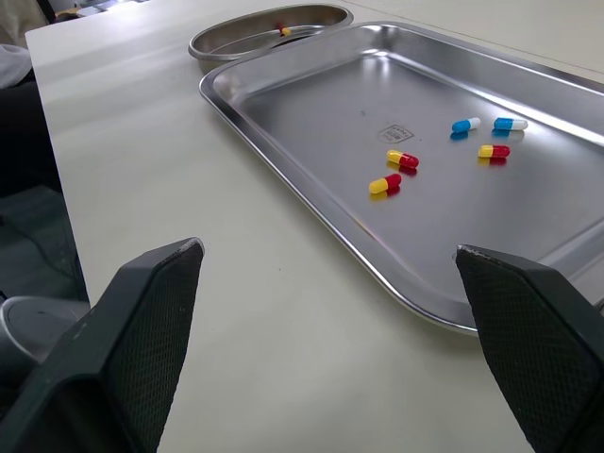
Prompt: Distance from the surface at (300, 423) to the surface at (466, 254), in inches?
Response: Best guess: 3.4 in.

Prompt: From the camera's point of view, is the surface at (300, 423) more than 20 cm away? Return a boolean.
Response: False

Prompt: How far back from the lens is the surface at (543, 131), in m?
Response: 0.239 m, roughly.

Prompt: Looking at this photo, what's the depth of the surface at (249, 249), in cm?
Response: Maybe 19.8 cm.

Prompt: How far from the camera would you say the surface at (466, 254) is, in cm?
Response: Looks like 9.8 cm.

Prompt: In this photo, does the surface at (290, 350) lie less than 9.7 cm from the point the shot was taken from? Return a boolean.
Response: False

